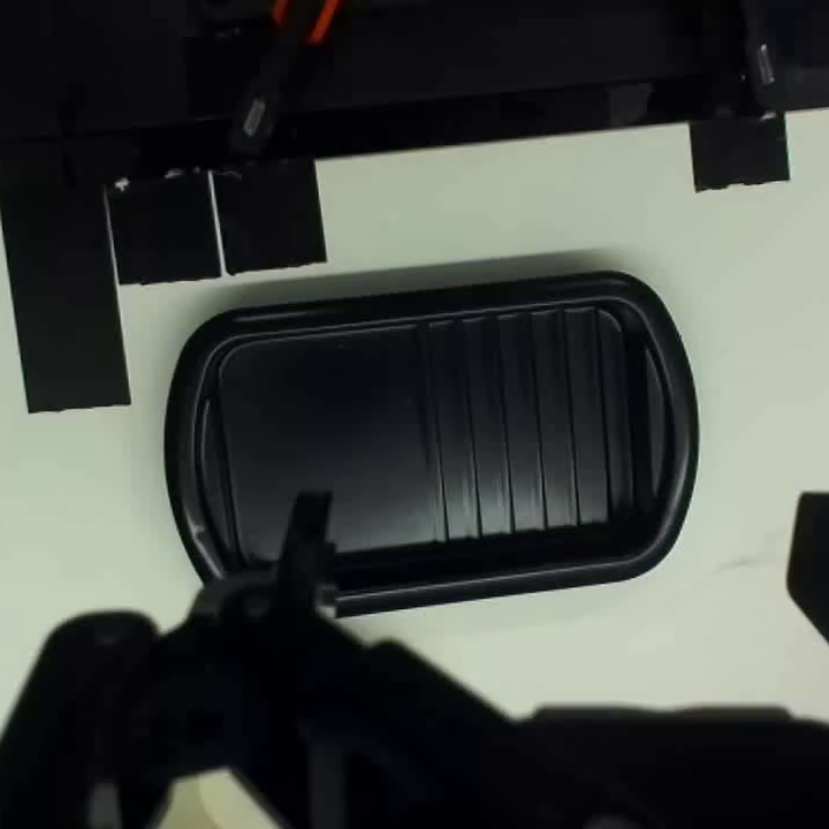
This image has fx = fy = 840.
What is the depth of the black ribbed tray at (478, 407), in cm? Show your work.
Real size ≈ 26.8 cm
Opposite edges: (168, 475), (695, 420)
Size in pixels = √((695 - 168)² + (475 - 420)²) = 530 px
Depth = focal length · real size / size in pixels = 840 · 26.8 / 530 = 42.5 cm
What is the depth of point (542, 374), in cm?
43.5
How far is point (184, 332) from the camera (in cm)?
42.6
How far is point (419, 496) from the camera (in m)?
0.438
